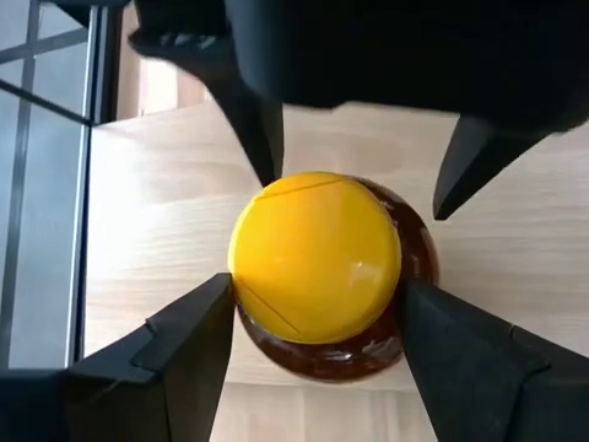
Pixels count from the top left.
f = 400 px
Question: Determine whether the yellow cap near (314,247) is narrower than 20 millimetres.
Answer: No.

